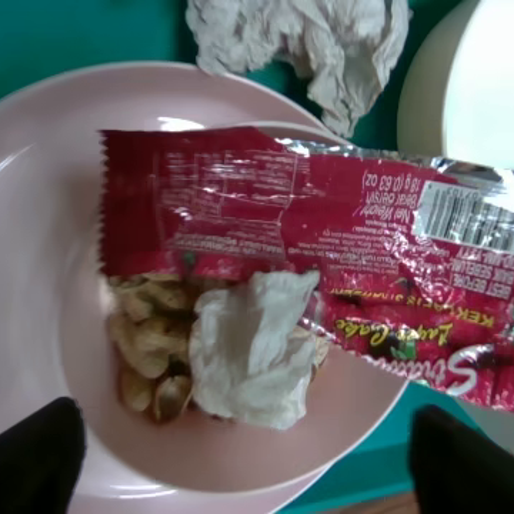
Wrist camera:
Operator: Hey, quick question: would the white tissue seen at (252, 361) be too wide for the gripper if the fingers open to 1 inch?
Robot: Yes.
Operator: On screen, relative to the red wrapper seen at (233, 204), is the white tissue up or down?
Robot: Down.
